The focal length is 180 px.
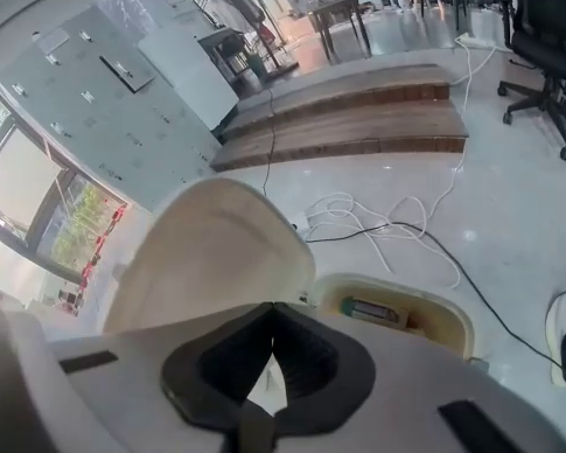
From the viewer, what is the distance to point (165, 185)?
121.5 centimetres

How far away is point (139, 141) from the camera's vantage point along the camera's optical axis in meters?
0.994

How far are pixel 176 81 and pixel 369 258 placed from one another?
1.852m

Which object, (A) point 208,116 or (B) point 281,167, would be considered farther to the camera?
(A) point 208,116

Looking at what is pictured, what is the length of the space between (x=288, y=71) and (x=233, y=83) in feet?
3.010

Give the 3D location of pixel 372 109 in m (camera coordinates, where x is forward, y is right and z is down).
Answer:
(0.849, 0.531, -0.678)

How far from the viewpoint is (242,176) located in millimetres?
1307

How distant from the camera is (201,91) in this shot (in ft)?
4.110

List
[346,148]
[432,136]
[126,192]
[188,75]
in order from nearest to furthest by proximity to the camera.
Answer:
[432,136] → [346,148] → [126,192] → [188,75]

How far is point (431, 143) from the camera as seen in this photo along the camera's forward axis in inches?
24.50

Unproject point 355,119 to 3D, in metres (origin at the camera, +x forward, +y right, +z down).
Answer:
(0.873, 0.419, -0.605)

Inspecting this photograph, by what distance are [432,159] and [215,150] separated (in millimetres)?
1687

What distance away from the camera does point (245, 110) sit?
1578 mm

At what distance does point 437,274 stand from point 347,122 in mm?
882

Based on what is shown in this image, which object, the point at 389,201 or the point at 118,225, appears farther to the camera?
the point at 118,225

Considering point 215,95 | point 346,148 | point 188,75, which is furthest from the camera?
point 215,95

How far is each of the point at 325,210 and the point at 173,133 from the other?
1.356 m

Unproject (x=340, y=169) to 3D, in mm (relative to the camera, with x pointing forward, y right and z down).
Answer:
(881, 303, -297)

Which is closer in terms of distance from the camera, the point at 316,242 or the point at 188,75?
the point at 316,242

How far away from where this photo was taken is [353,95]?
865 millimetres

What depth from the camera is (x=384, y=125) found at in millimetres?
753

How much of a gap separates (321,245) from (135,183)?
1320 mm

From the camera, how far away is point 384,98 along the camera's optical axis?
0.802 metres
